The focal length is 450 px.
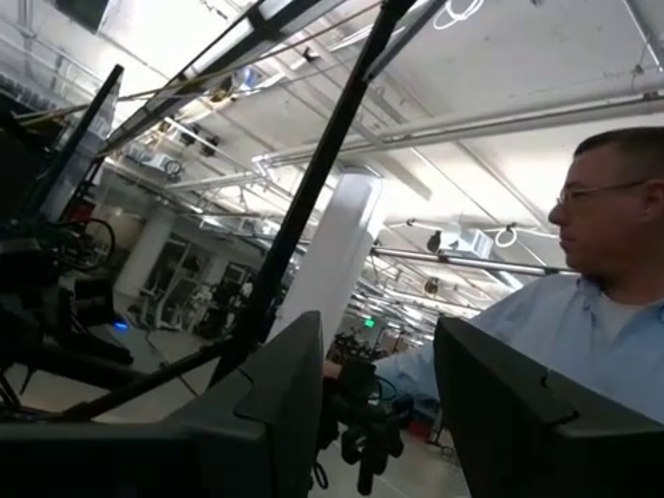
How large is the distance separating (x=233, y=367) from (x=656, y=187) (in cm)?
70.7

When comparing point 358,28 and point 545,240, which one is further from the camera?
point 545,240

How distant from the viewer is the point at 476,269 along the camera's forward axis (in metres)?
4.946

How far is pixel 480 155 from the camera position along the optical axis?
3574 mm

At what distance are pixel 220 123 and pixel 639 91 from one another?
3.915 meters

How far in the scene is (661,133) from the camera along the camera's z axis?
1.988 ft

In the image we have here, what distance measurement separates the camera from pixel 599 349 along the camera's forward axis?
60.1 cm

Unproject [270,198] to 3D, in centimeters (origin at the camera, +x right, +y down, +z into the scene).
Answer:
(-72.7, -59.5, 532.8)

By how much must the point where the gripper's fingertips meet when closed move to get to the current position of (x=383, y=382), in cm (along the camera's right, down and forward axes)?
(10.2, 27.2, 86.8)

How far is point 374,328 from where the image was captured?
529.4cm

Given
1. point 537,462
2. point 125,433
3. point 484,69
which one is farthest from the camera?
point 484,69

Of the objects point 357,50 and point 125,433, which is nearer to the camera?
point 125,433

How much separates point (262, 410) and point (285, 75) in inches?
141.22

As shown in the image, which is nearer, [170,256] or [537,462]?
[537,462]

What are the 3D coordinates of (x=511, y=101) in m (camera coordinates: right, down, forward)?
(1.119, -0.919, 2.783)

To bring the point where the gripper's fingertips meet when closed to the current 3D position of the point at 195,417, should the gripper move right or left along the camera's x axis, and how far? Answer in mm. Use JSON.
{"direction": "left", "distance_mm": 30}

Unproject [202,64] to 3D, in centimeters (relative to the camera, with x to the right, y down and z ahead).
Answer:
(-78.8, -112.4, 274.3)

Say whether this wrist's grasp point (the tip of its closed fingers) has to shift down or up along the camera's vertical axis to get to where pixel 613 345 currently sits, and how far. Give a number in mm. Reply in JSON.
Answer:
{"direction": "down", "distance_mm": 109}

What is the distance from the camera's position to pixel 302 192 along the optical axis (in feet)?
2.795

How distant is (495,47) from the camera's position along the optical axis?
248.0 cm

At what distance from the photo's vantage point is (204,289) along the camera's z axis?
5.085 metres

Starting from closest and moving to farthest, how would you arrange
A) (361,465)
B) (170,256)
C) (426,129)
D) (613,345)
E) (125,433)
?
1. (125,433)
2. (613,345)
3. (361,465)
4. (426,129)
5. (170,256)

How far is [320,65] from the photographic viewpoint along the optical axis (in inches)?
124.77

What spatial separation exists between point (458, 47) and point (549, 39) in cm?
50.4

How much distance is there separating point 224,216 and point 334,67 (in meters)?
2.651

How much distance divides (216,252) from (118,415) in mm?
4541

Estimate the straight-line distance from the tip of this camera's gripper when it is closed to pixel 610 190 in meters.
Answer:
0.628
